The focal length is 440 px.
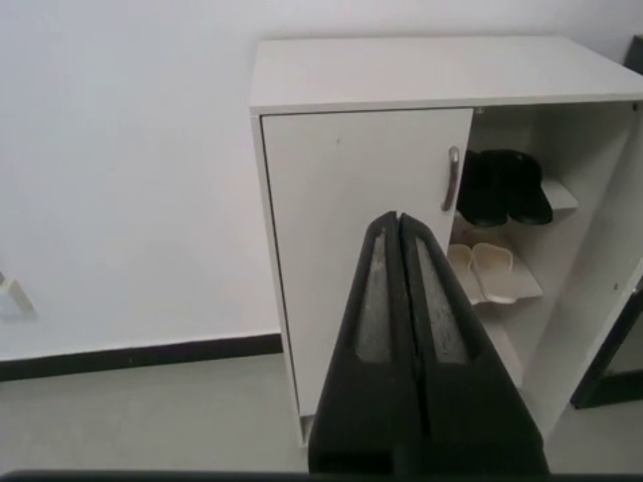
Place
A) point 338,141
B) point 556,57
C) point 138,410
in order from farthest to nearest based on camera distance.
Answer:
point 138,410 > point 556,57 > point 338,141

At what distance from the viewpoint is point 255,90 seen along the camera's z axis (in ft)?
1.492

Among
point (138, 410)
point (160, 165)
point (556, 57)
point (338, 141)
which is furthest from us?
point (138, 410)

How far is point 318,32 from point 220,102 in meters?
0.183

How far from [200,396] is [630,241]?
878 millimetres

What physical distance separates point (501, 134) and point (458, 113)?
1.188 ft

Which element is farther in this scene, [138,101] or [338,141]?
[138,101]

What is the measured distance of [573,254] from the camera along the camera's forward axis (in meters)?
0.661

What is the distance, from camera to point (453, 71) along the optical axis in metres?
0.511

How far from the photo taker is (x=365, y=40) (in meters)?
0.629

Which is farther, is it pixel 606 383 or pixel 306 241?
pixel 606 383

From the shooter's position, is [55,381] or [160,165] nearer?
[160,165]

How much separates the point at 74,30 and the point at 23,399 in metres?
0.800

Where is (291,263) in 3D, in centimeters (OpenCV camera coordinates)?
(-3.5, 2.8, 55.0)

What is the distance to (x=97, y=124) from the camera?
2.321ft

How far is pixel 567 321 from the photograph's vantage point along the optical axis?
695 mm

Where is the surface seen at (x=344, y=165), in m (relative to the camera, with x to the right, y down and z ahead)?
(0.025, -0.081, 0.475)

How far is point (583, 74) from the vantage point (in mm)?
512

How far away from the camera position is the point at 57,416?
980 millimetres

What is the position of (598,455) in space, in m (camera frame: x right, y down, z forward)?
(0.582, 0.453, 0.866)

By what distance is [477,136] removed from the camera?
2.492 ft

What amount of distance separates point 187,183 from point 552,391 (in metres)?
0.750

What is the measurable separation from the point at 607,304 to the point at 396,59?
1.480ft
